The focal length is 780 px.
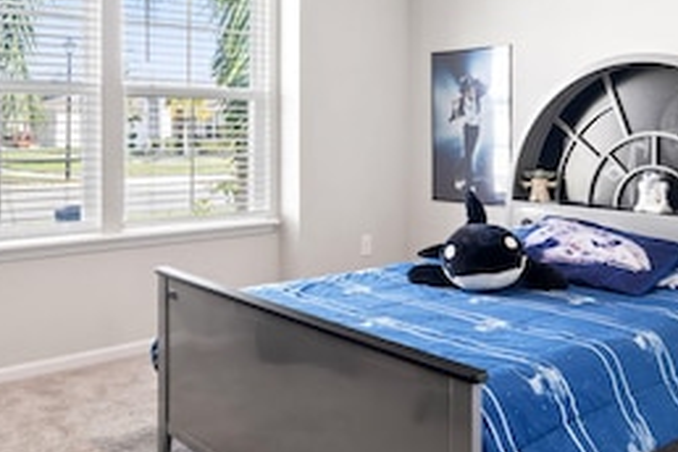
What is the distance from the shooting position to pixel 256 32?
464 cm

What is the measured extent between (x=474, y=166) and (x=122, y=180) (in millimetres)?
2040

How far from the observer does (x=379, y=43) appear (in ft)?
16.1

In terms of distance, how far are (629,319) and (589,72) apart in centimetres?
148

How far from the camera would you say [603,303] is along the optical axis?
292 cm

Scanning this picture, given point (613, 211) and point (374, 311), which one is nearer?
point (374, 311)

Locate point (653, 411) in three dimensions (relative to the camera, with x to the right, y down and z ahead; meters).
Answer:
(0.95, 0.54, 2.43)

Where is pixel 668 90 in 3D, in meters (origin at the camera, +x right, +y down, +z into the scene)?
(1.57, -0.65, 3.61)

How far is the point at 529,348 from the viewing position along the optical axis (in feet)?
7.80

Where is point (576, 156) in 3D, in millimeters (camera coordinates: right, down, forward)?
(1252, -378, 4054)

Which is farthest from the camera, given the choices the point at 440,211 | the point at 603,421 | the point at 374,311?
the point at 440,211

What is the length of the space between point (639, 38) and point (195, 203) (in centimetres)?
257

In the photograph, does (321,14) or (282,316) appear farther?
(321,14)

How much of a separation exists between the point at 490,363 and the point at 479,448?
16.8 inches

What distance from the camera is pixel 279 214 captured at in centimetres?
482

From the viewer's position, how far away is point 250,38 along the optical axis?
15.2 ft

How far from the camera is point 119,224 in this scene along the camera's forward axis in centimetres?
416

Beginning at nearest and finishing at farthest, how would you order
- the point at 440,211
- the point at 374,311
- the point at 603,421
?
the point at 603,421, the point at 374,311, the point at 440,211

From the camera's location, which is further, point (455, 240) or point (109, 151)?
point (109, 151)

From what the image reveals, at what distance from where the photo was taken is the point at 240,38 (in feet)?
15.0

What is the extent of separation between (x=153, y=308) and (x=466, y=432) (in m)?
2.79

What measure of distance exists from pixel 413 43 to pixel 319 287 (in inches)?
94.8

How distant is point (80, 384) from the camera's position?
12.5 ft
